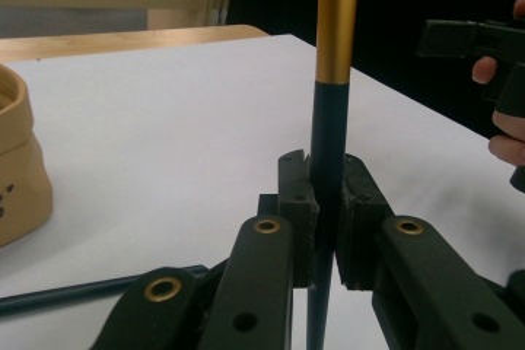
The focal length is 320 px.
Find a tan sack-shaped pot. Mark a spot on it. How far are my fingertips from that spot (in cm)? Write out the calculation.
Where the fingertips would meet: pixel (313, 180), depth ≈ 11.2 cm
Tan sack-shaped pot: pixel (13, 185), depth ≈ 15.0 cm
Forward = object depth - fingertip depth = 15.0 - 11.2 = 3.8 cm
Right of the fingertips ≈ -14.0 cm
Down from the fingertips ≈ 0.3 cm
Distance = √(forward² + right² + down²) = √(3.8² + (-14.0)² + 0.3²) = 14.5 cm
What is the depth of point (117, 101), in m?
0.289
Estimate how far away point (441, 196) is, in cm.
30.7
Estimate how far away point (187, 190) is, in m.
0.230
